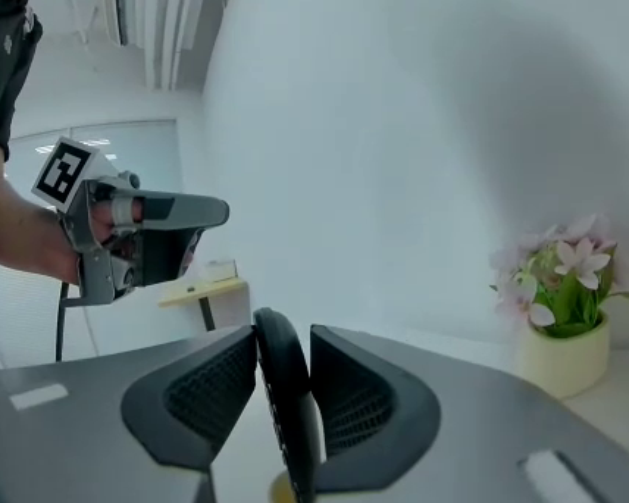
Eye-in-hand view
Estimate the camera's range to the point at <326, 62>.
approximately 477 mm
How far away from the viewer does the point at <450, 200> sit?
approximately 359 mm
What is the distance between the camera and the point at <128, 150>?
approximately 1490 mm
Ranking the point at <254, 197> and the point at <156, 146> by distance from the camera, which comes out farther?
the point at <156, 146>
